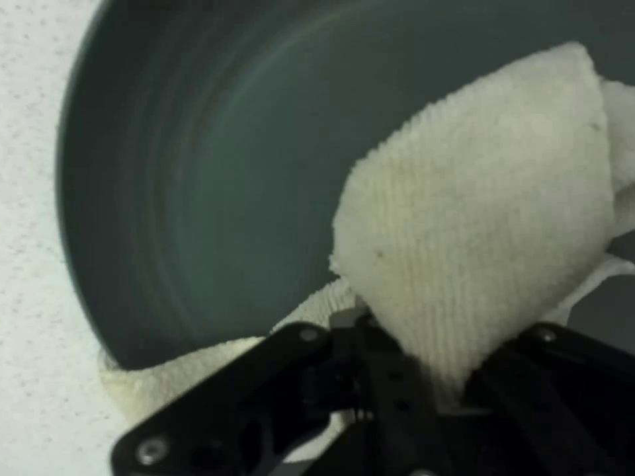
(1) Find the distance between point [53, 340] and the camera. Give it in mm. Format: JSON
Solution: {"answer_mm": 234}
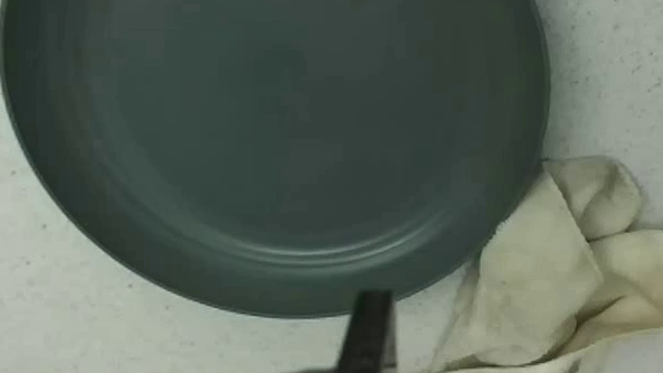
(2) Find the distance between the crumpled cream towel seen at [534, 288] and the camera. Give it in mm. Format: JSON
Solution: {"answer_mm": 414}
